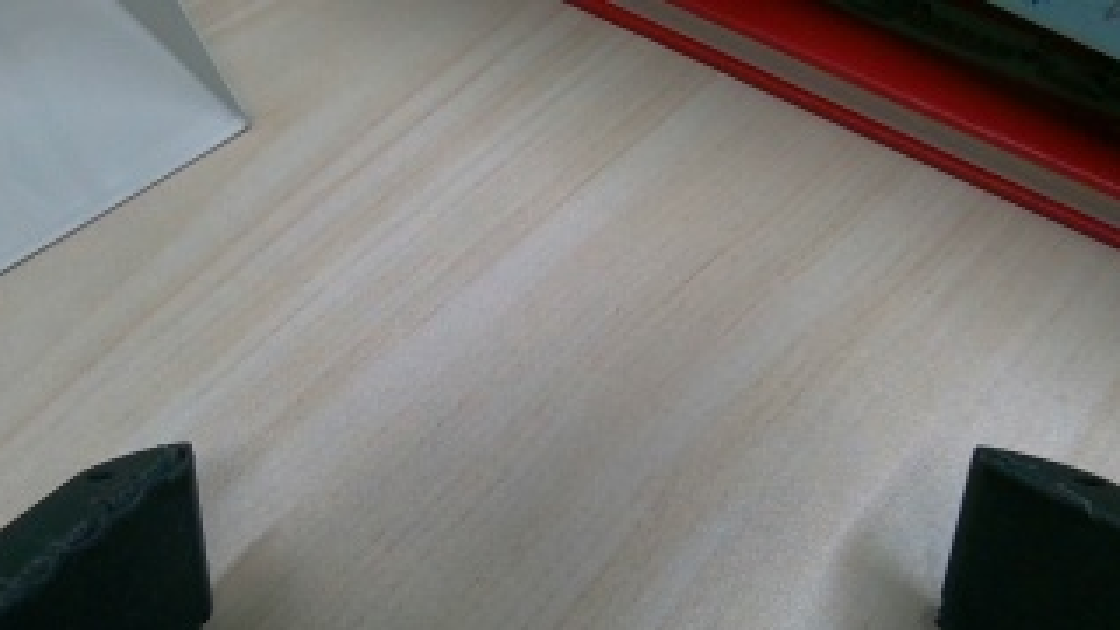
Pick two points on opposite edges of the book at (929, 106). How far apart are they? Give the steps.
True size ≈ 1.6 cm
Edge pixels: (910, 151), (951, 58)
Size in pixels = sqrt((951 - 910)^2 + (151 - 58)^2) = 102 px
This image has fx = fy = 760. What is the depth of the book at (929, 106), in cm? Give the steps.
Distance from the camera = focal length * true size / size in pixels = 760 * 1.6 / 102 = 11.9 cm
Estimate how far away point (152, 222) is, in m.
0.124
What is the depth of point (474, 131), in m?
0.134
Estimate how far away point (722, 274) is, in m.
0.120
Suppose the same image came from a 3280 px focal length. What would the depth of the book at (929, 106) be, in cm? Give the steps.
Distance from the camera = focal length * true size / size in pixels = 3280 * 1.6 / 102 = 51.5 cm
